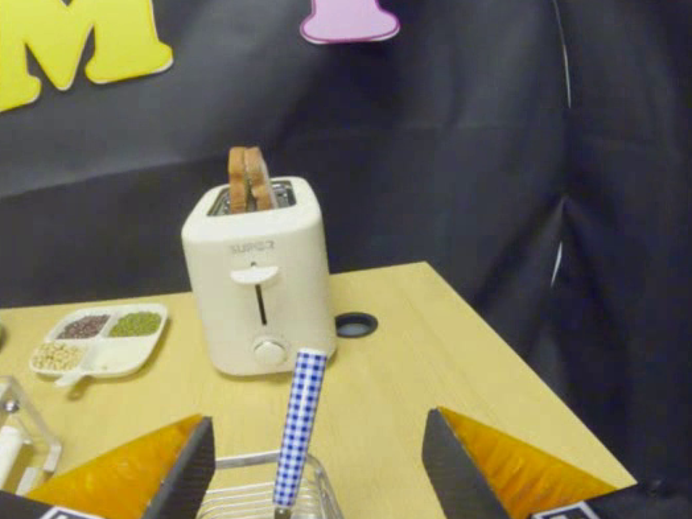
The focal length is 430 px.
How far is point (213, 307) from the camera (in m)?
0.35
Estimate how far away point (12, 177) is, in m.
0.57
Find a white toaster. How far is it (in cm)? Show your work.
Position in the image: (258, 267)
Endpoints: (191, 288), (328, 267)
Apparent size = sqrt((328 - 191)**2 + (288 - 267)**2) = 139 px
Real size ~ 11.6 cm
Distance from the camera = focal length * real size / apparent size = 430 * 11.6 / 139 = 35.9 cm
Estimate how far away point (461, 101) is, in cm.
64.9
